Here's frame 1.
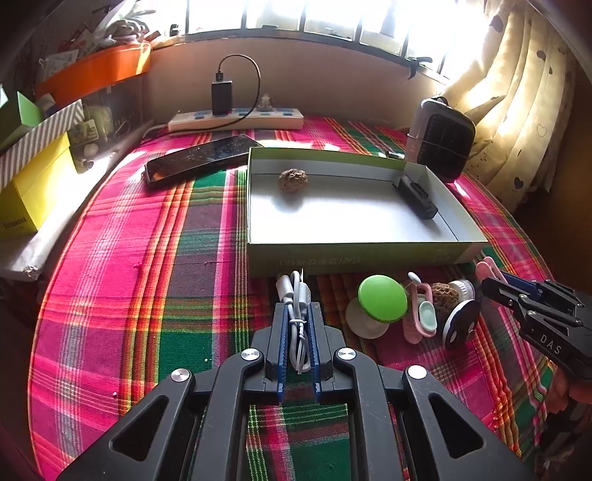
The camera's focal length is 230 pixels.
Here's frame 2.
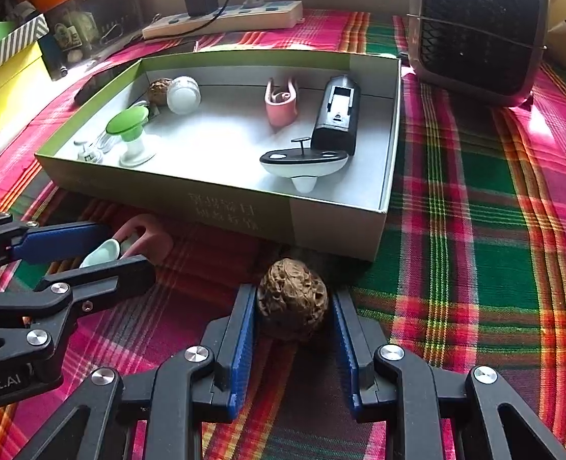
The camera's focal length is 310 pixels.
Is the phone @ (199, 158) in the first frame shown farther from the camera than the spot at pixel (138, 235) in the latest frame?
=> Yes
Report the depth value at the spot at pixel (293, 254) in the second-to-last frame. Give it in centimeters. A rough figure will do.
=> 15
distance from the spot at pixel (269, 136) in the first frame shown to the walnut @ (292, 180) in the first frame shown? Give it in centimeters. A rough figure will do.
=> 18
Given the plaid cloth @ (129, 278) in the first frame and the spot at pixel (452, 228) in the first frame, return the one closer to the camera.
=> plaid cloth @ (129, 278) in the first frame
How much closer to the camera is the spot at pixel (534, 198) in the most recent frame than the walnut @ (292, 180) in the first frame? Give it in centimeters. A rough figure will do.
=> 7
